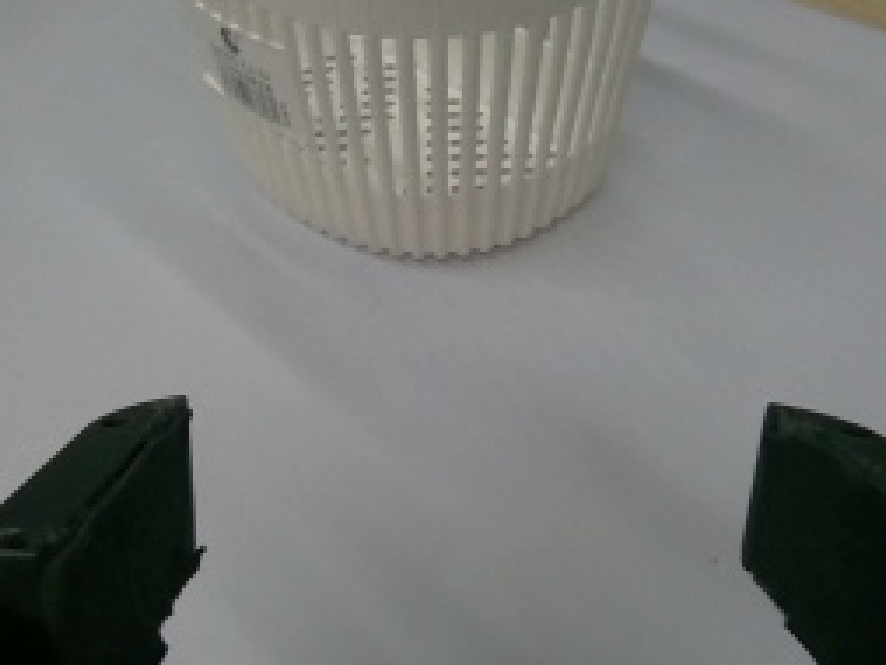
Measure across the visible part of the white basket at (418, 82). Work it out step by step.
True size: about 12.3 cm
Edge pixels: (222, 112), (618, 112)
Size in pixels = 618 - 222 = 396 px
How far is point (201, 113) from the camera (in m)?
0.307
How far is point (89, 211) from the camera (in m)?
0.279
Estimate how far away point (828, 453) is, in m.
0.085
